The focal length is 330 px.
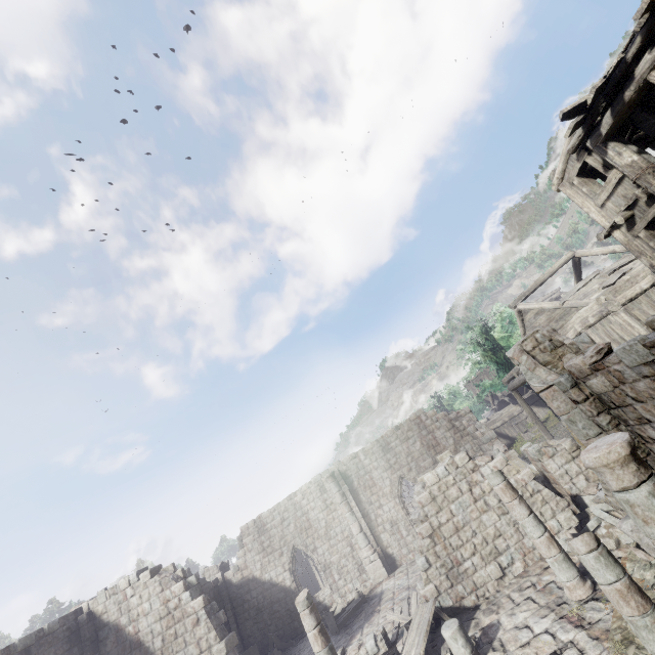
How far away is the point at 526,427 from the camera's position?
3300 centimetres

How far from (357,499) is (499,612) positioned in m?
12.4

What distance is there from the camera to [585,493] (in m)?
11.1

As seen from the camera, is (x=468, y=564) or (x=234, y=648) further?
(x=234, y=648)

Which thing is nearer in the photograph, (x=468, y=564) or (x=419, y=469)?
(x=468, y=564)

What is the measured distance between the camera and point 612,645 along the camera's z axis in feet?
22.1

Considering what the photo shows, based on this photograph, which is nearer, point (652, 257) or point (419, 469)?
point (652, 257)

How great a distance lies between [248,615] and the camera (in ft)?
67.2

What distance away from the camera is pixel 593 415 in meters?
7.40

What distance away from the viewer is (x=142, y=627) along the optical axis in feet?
42.4

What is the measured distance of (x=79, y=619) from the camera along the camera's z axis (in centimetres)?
1327

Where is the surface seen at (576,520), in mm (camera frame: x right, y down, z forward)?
(8424, 6521, 11070)

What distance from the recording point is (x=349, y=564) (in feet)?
66.9

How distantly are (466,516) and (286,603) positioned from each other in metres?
15.2

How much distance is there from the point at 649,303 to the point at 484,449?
11.1 m

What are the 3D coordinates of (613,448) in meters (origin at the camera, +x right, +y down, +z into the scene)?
(3.22, 1.36, 3.68)

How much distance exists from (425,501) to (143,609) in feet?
39.6

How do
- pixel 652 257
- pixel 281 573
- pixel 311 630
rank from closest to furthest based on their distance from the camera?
pixel 311 630, pixel 652 257, pixel 281 573

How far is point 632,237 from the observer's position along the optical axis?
440 inches

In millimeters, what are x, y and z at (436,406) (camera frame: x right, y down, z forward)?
(16121, 11731, 48438)

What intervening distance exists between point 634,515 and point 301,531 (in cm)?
2180

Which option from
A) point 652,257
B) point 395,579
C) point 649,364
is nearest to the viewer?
point 649,364

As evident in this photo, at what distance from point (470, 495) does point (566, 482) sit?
326cm
